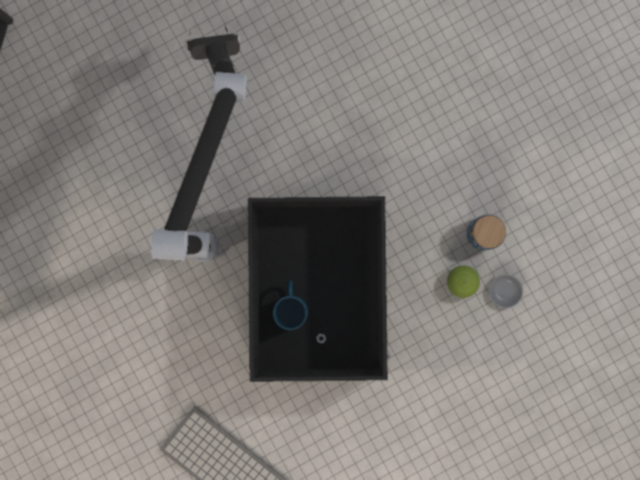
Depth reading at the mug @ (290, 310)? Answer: About 2.70 meters.
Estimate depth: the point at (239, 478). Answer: About 2.68 meters.
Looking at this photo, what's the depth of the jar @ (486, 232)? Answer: About 2.60 meters.
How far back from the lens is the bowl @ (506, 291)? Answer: About 2.70 meters.
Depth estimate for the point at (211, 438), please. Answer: About 2.68 meters.
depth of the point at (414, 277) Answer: About 2.71 meters.
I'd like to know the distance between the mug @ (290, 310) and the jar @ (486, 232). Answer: About 0.49 meters.
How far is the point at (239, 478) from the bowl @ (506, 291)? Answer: About 0.76 meters.
